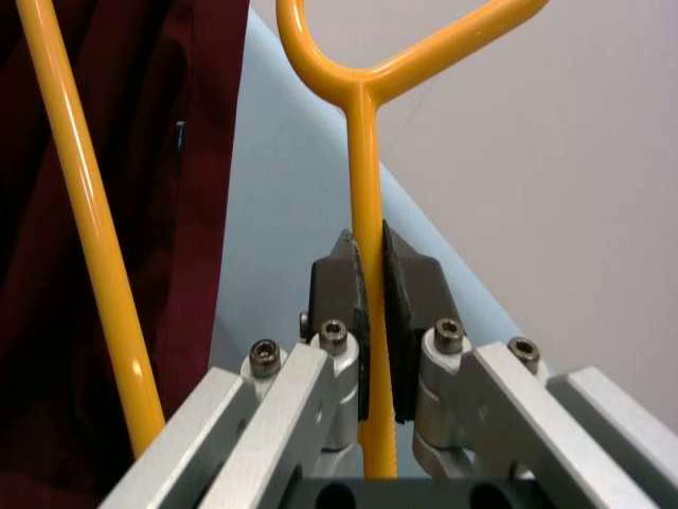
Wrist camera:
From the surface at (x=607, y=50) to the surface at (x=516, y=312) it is 14 inches.
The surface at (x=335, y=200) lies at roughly 25 inches from the camera.
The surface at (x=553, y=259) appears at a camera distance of 23 inches.
